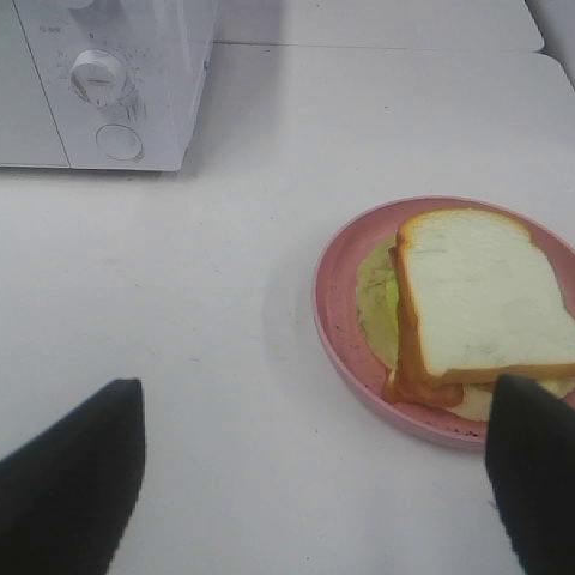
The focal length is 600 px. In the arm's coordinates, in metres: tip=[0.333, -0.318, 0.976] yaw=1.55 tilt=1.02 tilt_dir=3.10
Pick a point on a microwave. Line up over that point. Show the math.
Microwave: pixel (90, 84)
Spot straight below the gripper: below the picture
Error right in the picture ≈ -0.150 m
Error up in the picture ≈ 0.319 m
Picture right, in the arm's axes = (cos(yaw), sin(yaw)) = (cos(1.55), sin(1.55)) = (0.021, 1.000)
Picture up, in the arm's axes = (-sin(yaw), cos(yaw)) = (-1.000, 0.021)
Move = error right × picture right + error up × picture up = -0.150 × (0.021, 1.000) + 0.319 × (-1.000, 0.021) = (-0.322, -0.143) m
New position = tip + move = (0.333, -0.318) + (-0.322, -0.143) = (0.011, -0.461) m
Distance to move = √((-0.322)² + (-0.143)²) = 0.352 m
Lined up to begin with (within 0.02 m)? 0.352 ≥ 0.02, so no
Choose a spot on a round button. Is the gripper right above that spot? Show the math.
Round button: pixel (119, 143)
Spot straight below the gripper: below the picture
Error right in the picture ≈ -0.145 m
Error up in the picture ≈ 0.331 m
Picture right, in the arm's axes = (cos(yaw), sin(yaw)) = (cos(1.55), sin(1.55)) = (0.021, 1.000)
Picture up, in the arm's axes = (-sin(yaw), cos(yaw)) = (-1.000, 0.021)
Move = error right × picture right + error up × picture up = -0.145 × (0.021, 1.000) + 0.331 × (-1.000, 0.021) = (-0.334, -0.138) m
New position = tip + move = (0.333, -0.318) + (-0.334, -0.138) = (-0.001, -0.456) m
Distance to move = √((-0.334)² + (-0.138)²) = 0.361 m
Lined up (within 0.02 m)? 0.361 ≥ 0.02, so no
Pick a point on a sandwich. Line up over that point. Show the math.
Sandwich: pixel (462, 306)
Spot straight below the gripper: below the picture
Error right in the picture ≈ 0.107 m
Error up in the picture ≈ 0.161 m
Picture right, in the arm's axes = (cos(yaw), sin(yaw)) = (cos(1.55), sin(1.55)) = (0.021, 1.000)
Picture up, in the arm's axes = (-sin(yaw), cos(yaw)) = (-1.000, 0.021)
Move = error right × picture right + error up × picture up = 0.107 × (0.021, 1.000) + 0.161 × (-1.000, 0.021) = (-0.159, 0.110) m
New position = tip + move = (0.333, -0.318) + (-0.159, 0.110) = (0.174, -0.208) m
Distance to move = √((-0.159)² + 0.110²) = 0.193 m
Lined up to begin with (within 0.02 m)? 0.193 ≥ 0.02, so no
